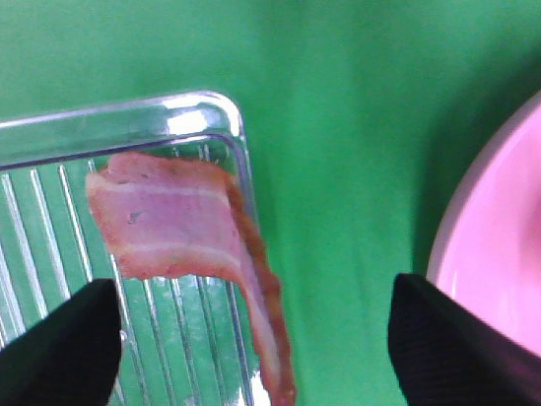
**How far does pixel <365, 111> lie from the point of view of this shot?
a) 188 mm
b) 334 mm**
a

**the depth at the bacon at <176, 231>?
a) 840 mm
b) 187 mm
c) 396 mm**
b

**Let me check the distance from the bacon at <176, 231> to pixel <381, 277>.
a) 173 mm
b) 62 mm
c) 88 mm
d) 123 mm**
c

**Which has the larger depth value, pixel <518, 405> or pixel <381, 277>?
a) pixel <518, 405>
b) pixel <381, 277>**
b

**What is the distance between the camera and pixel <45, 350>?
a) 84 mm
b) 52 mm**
a

